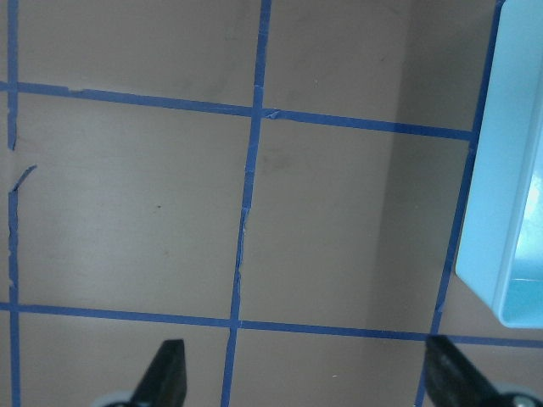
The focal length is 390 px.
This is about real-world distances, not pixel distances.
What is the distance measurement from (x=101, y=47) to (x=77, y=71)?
1.36 inches

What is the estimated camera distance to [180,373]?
136 millimetres

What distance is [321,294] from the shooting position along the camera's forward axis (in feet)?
1.49

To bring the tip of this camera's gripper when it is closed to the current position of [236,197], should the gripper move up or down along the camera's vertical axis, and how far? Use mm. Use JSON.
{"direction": "up", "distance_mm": 63}

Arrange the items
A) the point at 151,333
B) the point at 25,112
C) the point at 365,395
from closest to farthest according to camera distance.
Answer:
the point at 25,112 < the point at 151,333 < the point at 365,395

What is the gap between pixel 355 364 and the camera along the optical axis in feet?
1.56

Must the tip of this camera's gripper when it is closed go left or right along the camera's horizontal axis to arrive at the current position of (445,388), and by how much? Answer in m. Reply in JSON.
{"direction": "right", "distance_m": 0.044}

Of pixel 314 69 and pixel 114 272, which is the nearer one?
pixel 314 69

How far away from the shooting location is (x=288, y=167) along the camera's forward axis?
1.387 feet

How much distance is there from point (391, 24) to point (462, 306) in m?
0.33

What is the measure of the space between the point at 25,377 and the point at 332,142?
0.45 meters

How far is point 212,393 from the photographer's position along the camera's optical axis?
474 mm

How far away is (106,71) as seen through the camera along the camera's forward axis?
1.292 ft

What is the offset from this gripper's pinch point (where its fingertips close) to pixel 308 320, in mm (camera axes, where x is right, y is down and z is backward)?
(26, 81, -301)

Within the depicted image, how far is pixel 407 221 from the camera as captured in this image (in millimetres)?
442

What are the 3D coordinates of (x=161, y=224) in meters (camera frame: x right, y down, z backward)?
(-0.126, 0.026, -0.428)

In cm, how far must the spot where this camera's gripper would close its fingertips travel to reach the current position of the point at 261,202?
27.7

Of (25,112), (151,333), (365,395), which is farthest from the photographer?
(365,395)

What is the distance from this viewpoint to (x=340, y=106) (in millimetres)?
413

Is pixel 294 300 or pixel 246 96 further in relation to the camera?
pixel 294 300

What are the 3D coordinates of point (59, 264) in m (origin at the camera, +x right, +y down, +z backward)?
(-0.239, 0.070, -0.431)

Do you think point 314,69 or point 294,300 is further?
point 294,300

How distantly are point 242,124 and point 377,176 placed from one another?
0.16 m

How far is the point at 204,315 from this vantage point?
452 mm

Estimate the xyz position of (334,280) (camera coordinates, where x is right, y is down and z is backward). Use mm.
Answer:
(67, 92, -452)

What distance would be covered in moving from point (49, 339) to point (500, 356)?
1.770ft

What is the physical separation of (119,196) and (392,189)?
297 mm
